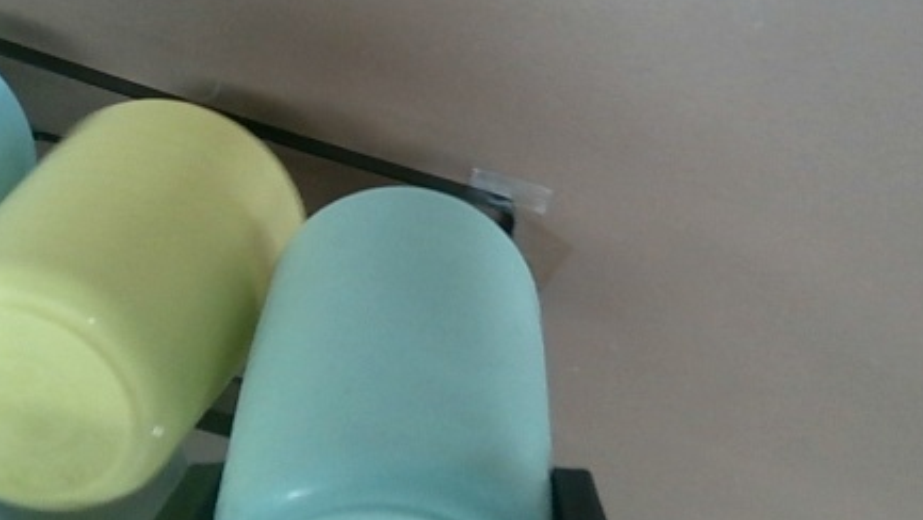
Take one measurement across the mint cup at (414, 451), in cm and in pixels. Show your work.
Physical span ≈ 5.5 cm
Opposite edges: (229, 451), (551, 451)
Span in the image = 551 - 229 = 322 px
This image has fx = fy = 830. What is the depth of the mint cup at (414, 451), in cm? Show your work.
Distance = focal length × physical span / span in the image = 830 × 5.5 / 322 = 14.2 cm
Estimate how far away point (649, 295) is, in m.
0.323
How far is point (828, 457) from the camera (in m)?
0.347
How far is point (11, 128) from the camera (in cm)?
21.8
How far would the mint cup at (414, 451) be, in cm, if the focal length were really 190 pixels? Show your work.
Distance = focal length × physical span / span in the image = 190 × 5.5 / 322 = 3.2 cm
